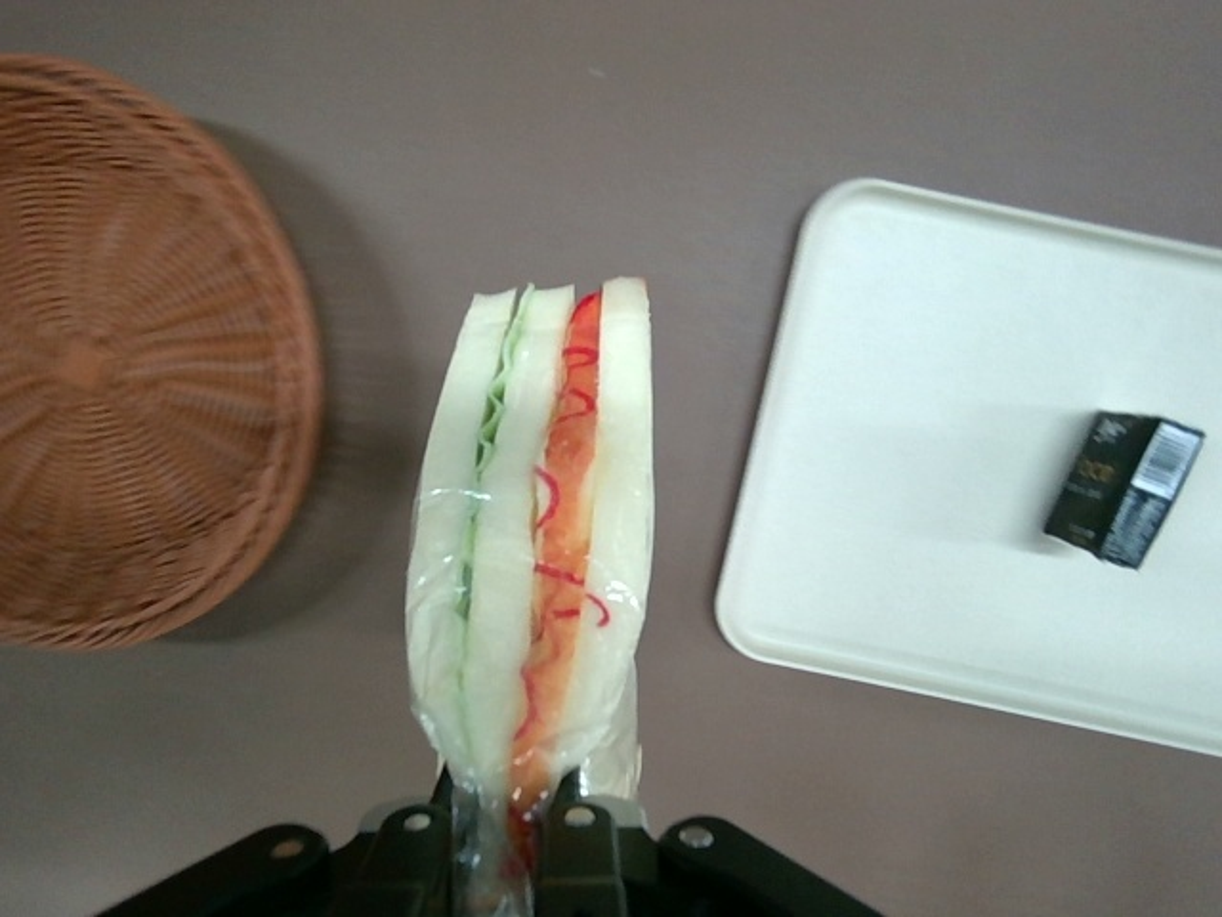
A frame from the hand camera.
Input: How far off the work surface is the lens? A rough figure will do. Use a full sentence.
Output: The camera is 0.41 m above the work surface.
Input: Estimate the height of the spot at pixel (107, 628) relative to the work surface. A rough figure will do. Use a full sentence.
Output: Relative to the work surface, the height of the spot at pixel (107, 628) is 0.06 m.
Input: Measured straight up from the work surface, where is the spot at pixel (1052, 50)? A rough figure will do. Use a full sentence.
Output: Relative to the work surface, the height of the spot at pixel (1052, 50) is 0.00 m.
